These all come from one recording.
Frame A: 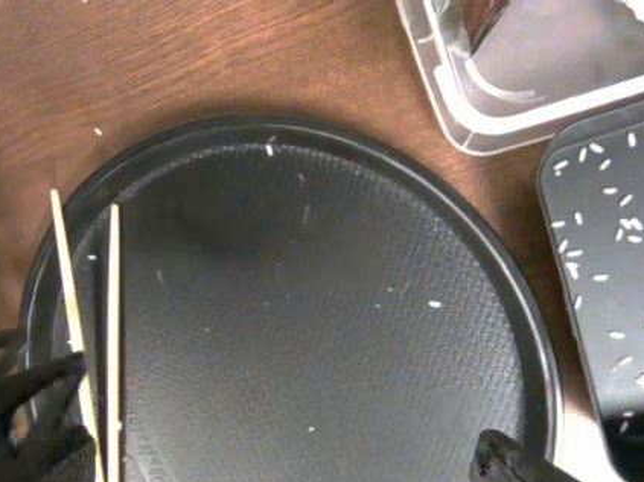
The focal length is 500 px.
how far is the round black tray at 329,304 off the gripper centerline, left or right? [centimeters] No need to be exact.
Right: 3 cm.

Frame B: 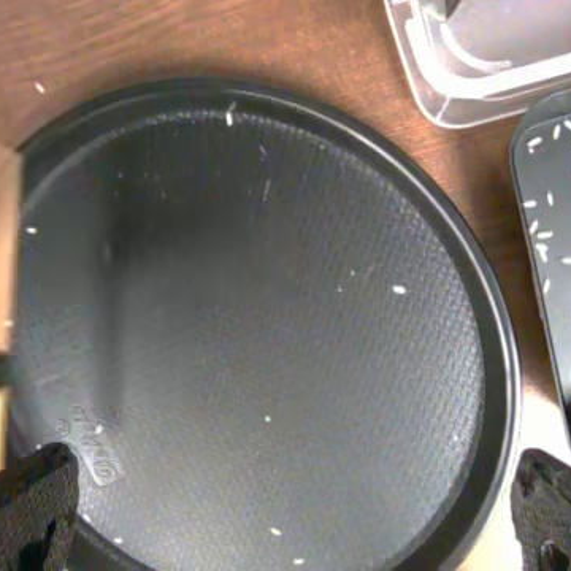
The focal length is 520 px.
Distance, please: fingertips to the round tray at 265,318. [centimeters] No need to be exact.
22 cm.

